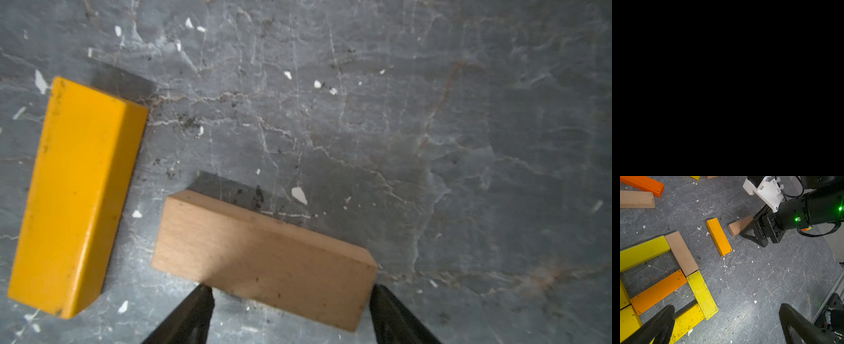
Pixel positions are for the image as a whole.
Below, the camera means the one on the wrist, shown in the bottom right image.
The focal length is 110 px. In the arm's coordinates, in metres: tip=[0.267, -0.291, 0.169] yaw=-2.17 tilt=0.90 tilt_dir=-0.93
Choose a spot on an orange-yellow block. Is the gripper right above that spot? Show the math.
Orange-yellow block: pixel (719, 236)
Going straight down, the gripper lands at: (700, 303)
Gap right in the picture ≈ 0.032 m
Gap up in the picture ≈ 0.141 m
Picture right, in the arm's axes = (cos(yaw), sin(yaw)) = (cos(-2.17), sin(-2.17)) = (-0.564, -0.826)
Picture up, in the arm's axes = (-sin(yaw), cos(yaw)) = (0.826, -0.564)
Move = gap right · picture right + gap up · picture up = 0.032 · (-0.564, -0.826) + 0.141 · (0.826, -0.564) = (0.098, -0.106) m
New position = tip + move = (0.267, -0.291) + (0.098, -0.106) = (0.365, -0.397) m
Distance to move = √(0.098² + (-0.106)²) = 0.144 m
Lined up (within 0.02 m)? 0.144 ≥ 0.02, so no
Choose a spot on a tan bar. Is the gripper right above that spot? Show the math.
Tan bar: pixel (681, 253)
Going straight down, the gripper lands at: (700, 303)
Gap right in the picture ≈ -0.046 m
Gap up in the picture ≈ 0.089 m
Picture right, in the arm's axes = (cos(yaw), sin(yaw)) = (cos(-2.17), sin(-2.17)) = (-0.564, -0.826)
Picture up, in the arm's axes = (-sin(yaw), cos(yaw)) = (0.826, -0.564)
Move = gap right · picture right + gap up · picture up = -0.046 · (-0.564, -0.826) + 0.089 · (0.826, -0.564) = (0.099, -0.012) m
New position = tip + move = (0.267, -0.291) + (0.099, -0.012) = (0.366, -0.303) m
Distance to move = √(0.099² + (-0.012)²) = 0.100 m
Lined up (within 0.02 m)? 0.100 ≥ 0.02, so no
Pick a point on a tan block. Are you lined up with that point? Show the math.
Tan block: pixel (738, 225)
Going straight down, the gripper lands at: (700, 303)
Gap right in the picture ≈ 0.088 m
Gap up in the picture ≈ 0.186 m
Picture right, in the arm's axes = (cos(yaw), sin(yaw)) = (cos(-2.17), sin(-2.17)) = (-0.564, -0.826)
Picture up, in the arm's axes = (-sin(yaw), cos(yaw)) = (0.826, -0.564)
Move = gap right · picture right + gap up · picture up = 0.088 · (-0.564, -0.826) + 0.186 · (0.826, -0.564) = (0.104, -0.178) m
New position = tip + move = (0.267, -0.291) + (0.104, -0.178) = (0.371, -0.469) m
Distance to move = √(0.104² + (-0.178)²) = 0.206 m
Lined up (within 0.02 m)? 0.206 ≥ 0.02, so no
